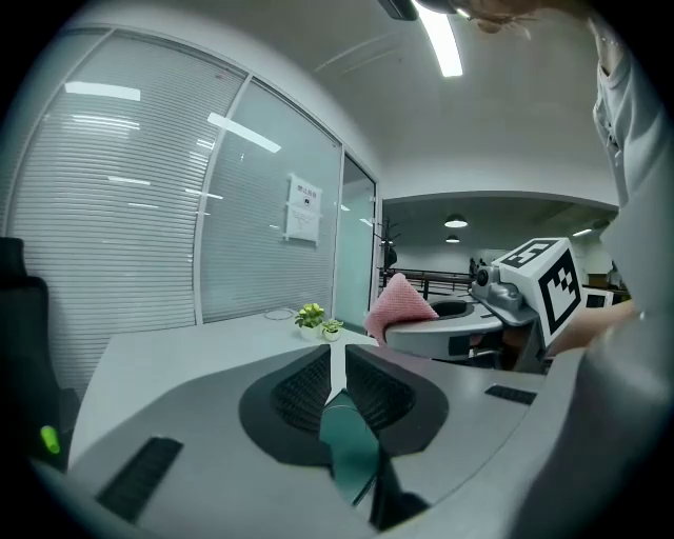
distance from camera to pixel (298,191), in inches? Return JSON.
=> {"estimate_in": 41.1}
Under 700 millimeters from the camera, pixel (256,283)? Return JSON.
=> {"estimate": false}
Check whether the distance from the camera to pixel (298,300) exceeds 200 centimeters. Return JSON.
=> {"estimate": false}
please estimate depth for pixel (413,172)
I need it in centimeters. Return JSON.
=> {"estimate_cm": 194.9}
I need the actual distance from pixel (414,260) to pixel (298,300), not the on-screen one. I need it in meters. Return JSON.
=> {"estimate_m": 3.319}
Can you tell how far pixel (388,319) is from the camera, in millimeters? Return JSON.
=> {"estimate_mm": 145}
